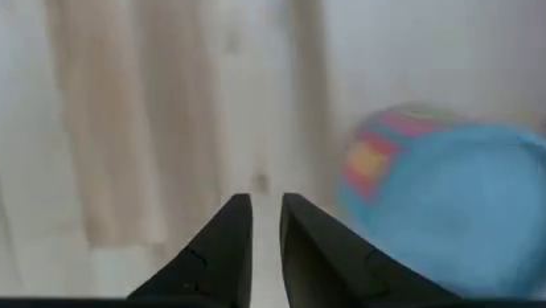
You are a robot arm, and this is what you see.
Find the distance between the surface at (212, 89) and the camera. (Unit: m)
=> Approx. 0.229 m.
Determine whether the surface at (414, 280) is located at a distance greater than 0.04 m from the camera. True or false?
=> True.
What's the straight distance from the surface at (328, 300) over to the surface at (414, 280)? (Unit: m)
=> Approx. 0.014 m.
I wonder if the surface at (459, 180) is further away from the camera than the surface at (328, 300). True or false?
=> True.
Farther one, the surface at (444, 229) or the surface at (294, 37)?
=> The surface at (294, 37).
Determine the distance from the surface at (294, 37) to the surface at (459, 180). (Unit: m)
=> Approx. 0.119 m.
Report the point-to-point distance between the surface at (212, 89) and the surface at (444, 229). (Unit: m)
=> Approx. 0.135 m.
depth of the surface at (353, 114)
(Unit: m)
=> Approx. 0.196 m.
